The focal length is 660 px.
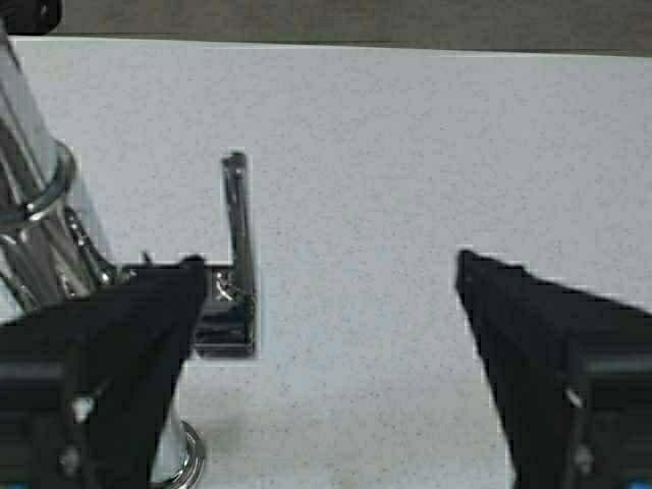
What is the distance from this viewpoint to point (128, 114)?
56.0cm

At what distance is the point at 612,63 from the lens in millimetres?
643

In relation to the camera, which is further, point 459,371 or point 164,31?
point 164,31

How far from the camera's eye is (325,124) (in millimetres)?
567

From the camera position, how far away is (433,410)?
0.419 metres

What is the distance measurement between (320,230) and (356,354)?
10.5cm

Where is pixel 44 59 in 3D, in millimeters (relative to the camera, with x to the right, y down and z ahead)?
(-281, -152, 596)

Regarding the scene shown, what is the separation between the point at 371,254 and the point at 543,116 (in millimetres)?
221

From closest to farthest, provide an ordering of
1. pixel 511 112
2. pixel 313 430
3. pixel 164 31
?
1. pixel 313 430
2. pixel 511 112
3. pixel 164 31

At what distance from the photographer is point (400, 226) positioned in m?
0.505

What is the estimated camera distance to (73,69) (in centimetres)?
58.9

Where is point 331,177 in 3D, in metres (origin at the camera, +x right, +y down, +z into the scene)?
(-0.018, -0.039, 0.532)

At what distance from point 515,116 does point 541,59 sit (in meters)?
0.092

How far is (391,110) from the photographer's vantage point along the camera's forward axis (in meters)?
0.582

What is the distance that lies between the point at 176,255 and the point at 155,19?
1.564 metres

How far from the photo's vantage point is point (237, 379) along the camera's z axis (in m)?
0.424

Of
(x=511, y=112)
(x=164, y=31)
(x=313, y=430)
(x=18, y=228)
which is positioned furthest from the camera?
(x=164, y=31)

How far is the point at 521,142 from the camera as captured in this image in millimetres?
568

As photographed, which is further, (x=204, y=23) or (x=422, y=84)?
(x=204, y=23)

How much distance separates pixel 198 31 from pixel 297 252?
1.511 m

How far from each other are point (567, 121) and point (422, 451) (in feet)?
1.088

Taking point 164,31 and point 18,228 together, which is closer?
point 18,228

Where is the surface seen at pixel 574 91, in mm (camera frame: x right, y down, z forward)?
(205, -126, 612)
